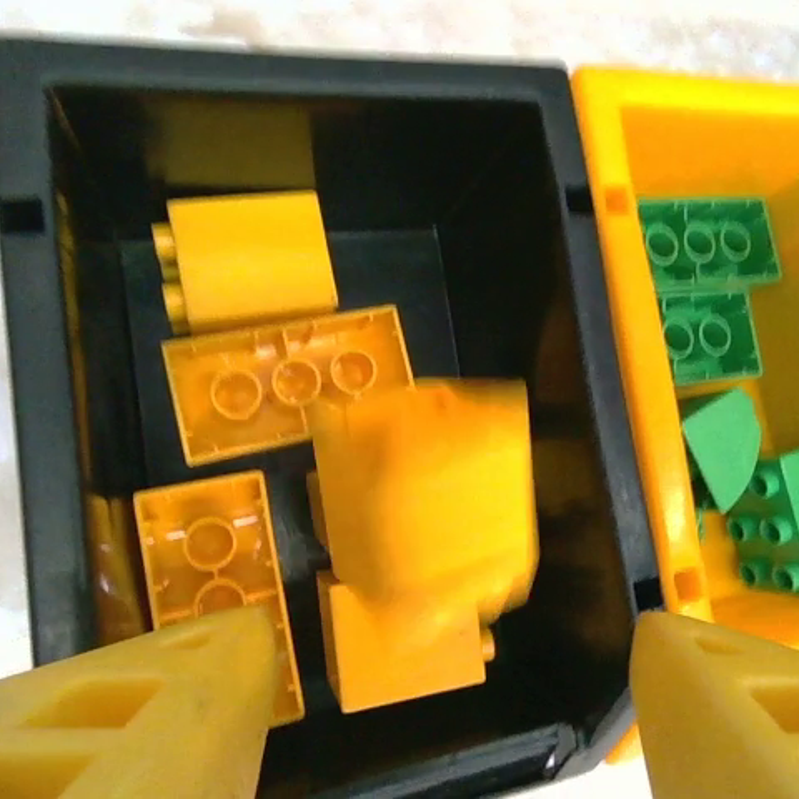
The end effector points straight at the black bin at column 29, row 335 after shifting 7 cm left and 3 cm up.
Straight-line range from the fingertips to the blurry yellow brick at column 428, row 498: 6 cm.
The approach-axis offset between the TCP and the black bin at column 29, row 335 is 4 cm.
